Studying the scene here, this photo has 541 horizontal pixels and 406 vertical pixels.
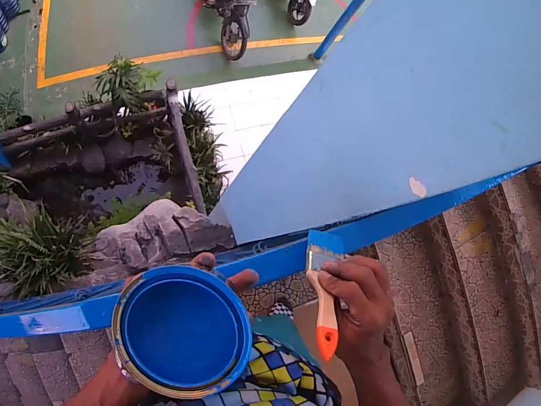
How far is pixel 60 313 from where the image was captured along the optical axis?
401 mm

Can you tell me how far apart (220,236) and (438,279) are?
1.054m

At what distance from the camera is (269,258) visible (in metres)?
0.440

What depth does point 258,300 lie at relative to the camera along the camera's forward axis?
4.876 ft

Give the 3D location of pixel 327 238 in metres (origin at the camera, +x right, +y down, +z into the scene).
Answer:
(0.075, 0.048, 0.453)

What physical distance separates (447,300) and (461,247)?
0.297 m

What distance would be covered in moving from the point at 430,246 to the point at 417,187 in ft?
4.529

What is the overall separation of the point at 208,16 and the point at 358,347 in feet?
17.450

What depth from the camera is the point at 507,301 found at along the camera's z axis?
1.481m

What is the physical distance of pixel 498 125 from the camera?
0.219 m

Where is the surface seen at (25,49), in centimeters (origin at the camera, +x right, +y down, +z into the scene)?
(-377.7, -213.5, 391.0)

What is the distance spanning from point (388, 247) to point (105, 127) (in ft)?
10.917

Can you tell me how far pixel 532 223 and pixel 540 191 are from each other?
0.191 meters

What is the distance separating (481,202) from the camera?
1484 millimetres

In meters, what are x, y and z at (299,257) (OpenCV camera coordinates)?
(0.037, 0.070, 0.445)

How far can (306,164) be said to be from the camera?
1.905 feet

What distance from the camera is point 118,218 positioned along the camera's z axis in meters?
2.604

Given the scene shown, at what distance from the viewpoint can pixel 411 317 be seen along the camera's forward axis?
1465mm
